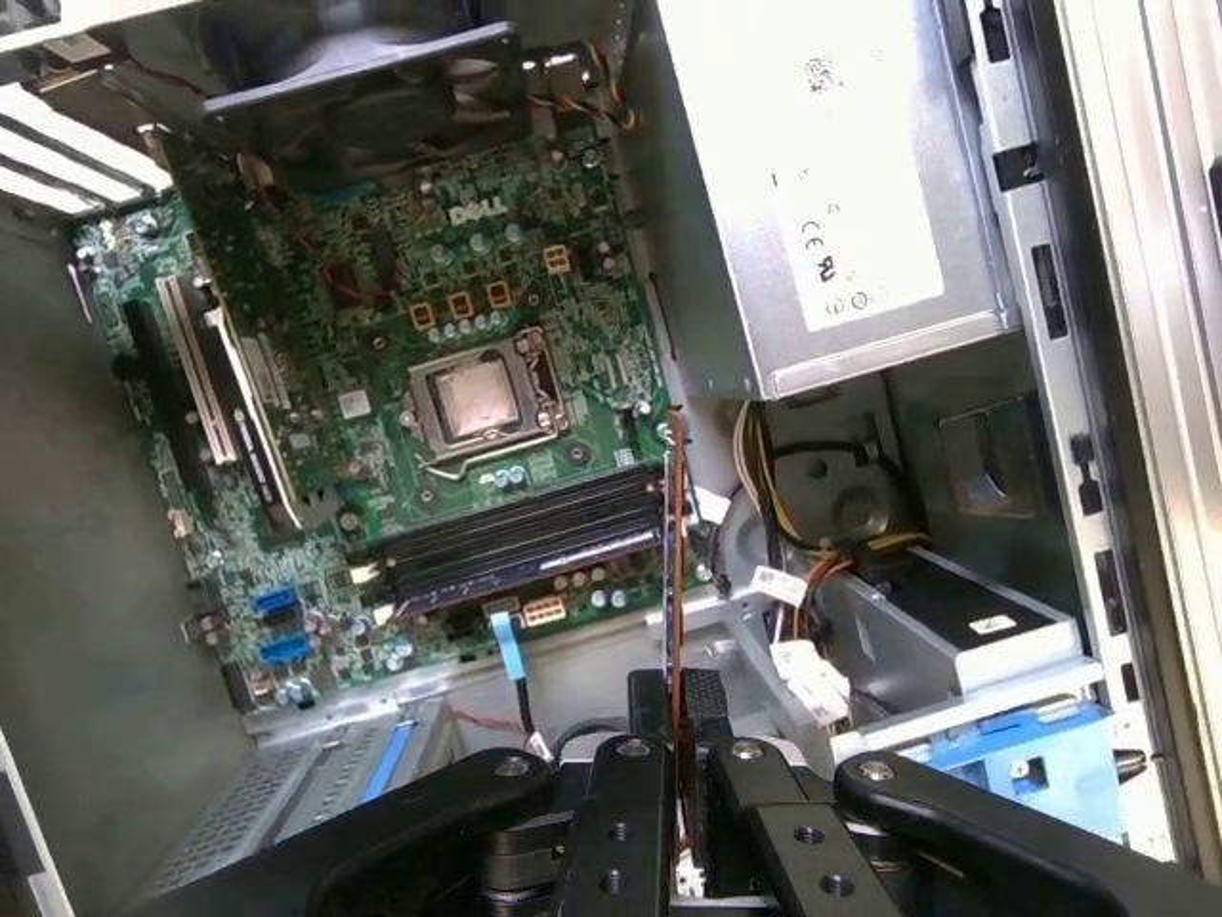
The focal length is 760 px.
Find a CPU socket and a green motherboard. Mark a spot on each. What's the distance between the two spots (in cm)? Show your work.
CPU socket: at (485, 400), depth ≈ 35.4 cm
Green motherboard: at (440, 325), depth ≈ 35.3 cm
Gap across the image ≈ 4.1 cm
Depth gap = 35.4 − 35.3 = 0.1 cm
Straight-line distance = √(gap across the image² + depth gap²) = √(4.1² + 0.1²) = 4.1 cm
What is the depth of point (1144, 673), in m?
0.228
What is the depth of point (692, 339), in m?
0.311
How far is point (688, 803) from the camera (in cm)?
13.2
